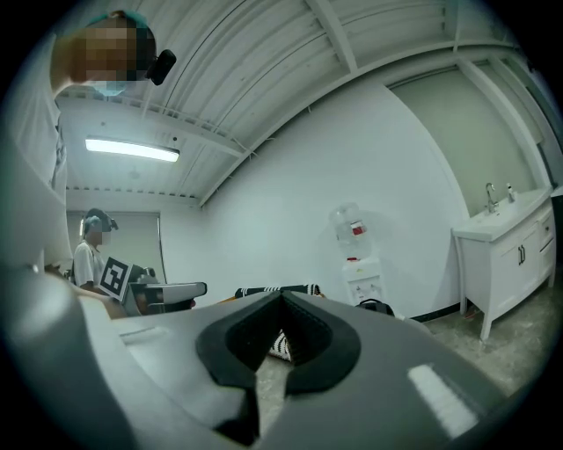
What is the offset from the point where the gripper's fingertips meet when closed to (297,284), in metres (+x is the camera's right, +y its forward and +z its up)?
(0.221, 1.464, -0.682)

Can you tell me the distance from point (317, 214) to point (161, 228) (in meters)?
3.153

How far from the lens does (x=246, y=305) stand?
88 millimetres

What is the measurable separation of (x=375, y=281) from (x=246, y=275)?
190.9 cm

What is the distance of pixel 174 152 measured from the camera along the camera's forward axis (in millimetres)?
1277

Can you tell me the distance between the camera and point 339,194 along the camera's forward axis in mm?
1287

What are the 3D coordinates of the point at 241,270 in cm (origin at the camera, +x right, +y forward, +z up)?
(-70.0, 225.2, -79.9)

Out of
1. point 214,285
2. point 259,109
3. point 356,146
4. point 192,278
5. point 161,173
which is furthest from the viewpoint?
point 214,285

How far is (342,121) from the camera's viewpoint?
1.216 metres

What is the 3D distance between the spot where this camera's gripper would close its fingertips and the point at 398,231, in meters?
1.343

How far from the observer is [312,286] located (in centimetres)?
139.9

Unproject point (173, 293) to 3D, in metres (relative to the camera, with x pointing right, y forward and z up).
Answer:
(-0.174, 0.167, -0.111)

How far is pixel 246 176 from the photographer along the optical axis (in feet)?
7.228

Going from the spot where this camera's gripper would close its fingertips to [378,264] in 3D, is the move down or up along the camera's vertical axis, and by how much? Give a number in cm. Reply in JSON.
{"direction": "down", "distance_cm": 22.3}

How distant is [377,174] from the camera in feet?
3.439

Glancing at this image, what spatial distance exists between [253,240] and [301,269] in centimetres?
89.5

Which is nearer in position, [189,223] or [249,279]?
[249,279]

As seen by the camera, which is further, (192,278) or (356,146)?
(192,278)

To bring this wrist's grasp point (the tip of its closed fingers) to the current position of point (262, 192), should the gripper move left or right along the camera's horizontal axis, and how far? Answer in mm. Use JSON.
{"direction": "left", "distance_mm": 266}

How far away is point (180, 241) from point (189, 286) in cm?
319.8

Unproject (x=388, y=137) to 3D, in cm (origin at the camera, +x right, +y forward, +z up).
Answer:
(106.2, 94.9, 87.1)

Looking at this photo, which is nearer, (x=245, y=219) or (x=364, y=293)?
(x=364, y=293)

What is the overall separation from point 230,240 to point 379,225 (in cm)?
234.4

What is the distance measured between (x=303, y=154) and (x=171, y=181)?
8.566 ft

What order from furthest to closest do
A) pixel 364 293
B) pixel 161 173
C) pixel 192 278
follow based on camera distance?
pixel 192 278, pixel 161 173, pixel 364 293

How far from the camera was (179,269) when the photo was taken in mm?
2375

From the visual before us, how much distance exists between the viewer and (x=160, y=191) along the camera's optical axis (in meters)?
2.295
